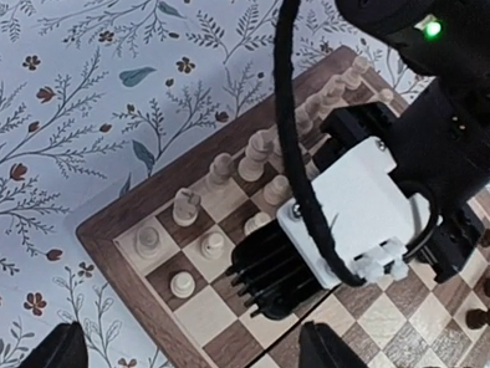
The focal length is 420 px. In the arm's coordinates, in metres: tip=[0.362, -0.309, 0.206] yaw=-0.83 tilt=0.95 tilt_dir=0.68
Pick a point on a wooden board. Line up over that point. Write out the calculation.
Wooden board: at (238, 358)
Going straight down, the gripper lands at: (170, 343)
Gap right in the image ~ 0.043 m
Gap up in the image ~ -0.011 m
Image right, in the arm's axes = (cos(yaw), sin(yaw)) = (cos(-0.83), sin(-0.83)) = (0.675, -0.738)
Image up, in the arm's axes = (-sin(yaw), cos(yaw)) = (0.738, 0.675)
Move = gap right * image right + gap up * image up = 0.043 * (0.675, -0.738) + (-0.011) * (0.738, 0.675) = (0.021, -0.039) m
Goal = tip + move = (0.362, -0.309) + (0.021, -0.039) = (0.383, -0.348) m
Length of the move = sqrt(0.021**2 + (-0.039)**2) = 0.044 m
Lined up already (within 0.02 m)? 0.044 >= 0.02, so no
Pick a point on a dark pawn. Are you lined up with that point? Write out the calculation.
Dark pawn: at (478, 318)
Going straight down, the gripper lands at: (170, 343)
Gap right in the image ~ 0.229 m
Gap up in the image ~ -0.005 m (measured in the arm's xy plane; from this camera angle, the point appears above the landing spot)
Image right, in the arm's axes = (cos(yaw), sin(yaw)) = (cos(-0.83), sin(-0.83)) = (0.675, -0.738)
Image up, in the arm's axes = (-sin(yaw), cos(yaw)) = (0.738, 0.675)
Move = gap right * image right + gap up * image up = 0.229 * (0.675, -0.738) + (-0.005) * (0.738, 0.675) = (0.151, -0.172) m
Goal = tip + move = (0.362, -0.309) + (0.151, -0.172) = (0.513, -0.481) m
Length of the move = sqrt(0.151**2 + (-0.172)**2) = 0.229 m
Lined up (within 0.02 m)? 0.229 >= 0.02, so no
